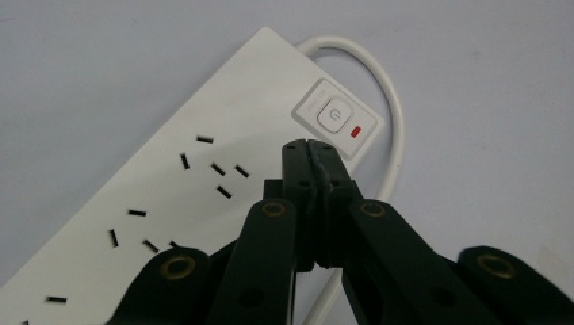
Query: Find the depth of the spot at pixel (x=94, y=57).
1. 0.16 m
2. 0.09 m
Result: 1. 0.16 m
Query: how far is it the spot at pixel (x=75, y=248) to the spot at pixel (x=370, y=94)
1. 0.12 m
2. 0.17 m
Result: 2. 0.17 m
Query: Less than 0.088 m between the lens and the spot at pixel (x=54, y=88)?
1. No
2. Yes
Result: 1. No
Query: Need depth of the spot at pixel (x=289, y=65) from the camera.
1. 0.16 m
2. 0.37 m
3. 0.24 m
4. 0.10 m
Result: 1. 0.16 m
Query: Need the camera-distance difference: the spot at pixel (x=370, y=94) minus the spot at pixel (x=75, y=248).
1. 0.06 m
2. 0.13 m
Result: 1. 0.06 m
